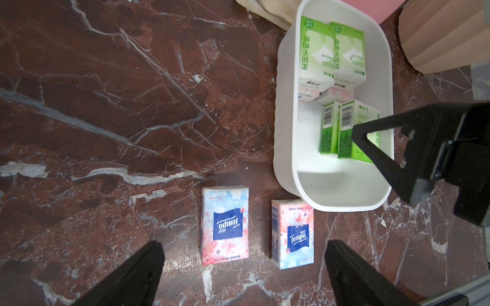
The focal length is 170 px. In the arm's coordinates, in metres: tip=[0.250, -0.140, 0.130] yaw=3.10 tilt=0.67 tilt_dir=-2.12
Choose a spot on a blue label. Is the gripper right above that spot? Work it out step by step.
Blue label: pixel (228, 221)
Where the gripper would land: (212, 212)
Offset right in the picture ≈ 0.017 m
Offset up in the picture ≈ -0.009 m
Picture right, in the arm's axes = (cos(yaw), sin(yaw)) = (cos(3.10), sin(3.10)) = (-0.999, 0.042)
Picture up, in the arm's axes = (-sin(yaw), cos(yaw)) = (-0.042, -0.999)
Move = offset right × picture right + offset up × picture up = 0.017 × (-0.999, 0.042) + (-0.009) × (-0.042, -0.999) = (-0.017, 0.010) m
Target = tip + move = (0.250, -0.140) + (-0.017, 0.010) = (0.233, -0.130) m
Length of the move = √((-0.017)² + 0.010²) = 0.01972 m
Lined up (within 0.02 m)? 0.01972 < 0.02, so yes
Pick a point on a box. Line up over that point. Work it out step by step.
Box: pixel (293, 247)
Where the gripper would land: (212, 212)
Offset right in the picture ≈ 0.102 m
Offset up in the picture ≈ -0.048 m
Picture right, in the arm's axes = (cos(yaw), sin(yaw)) = (cos(3.10), sin(3.10)) = (-0.999, 0.042)
Picture up, in the arm's axes = (-sin(yaw), cos(yaw)) = (-0.042, -0.999)
Move = offset right × picture right + offset up × picture up = 0.102 × (-0.999, 0.042) + (-0.048) × (-0.042, -0.999) = (-0.100, 0.052) m
Target = tip + move = (0.250, -0.140) + (-0.100, 0.052) = (0.150, -0.088) m
Length of the move = √((-0.100)² + 0.052²) = 0.113 m
Already lined up (within 0.02 m)? 0.113 ≥ 0.02, so no
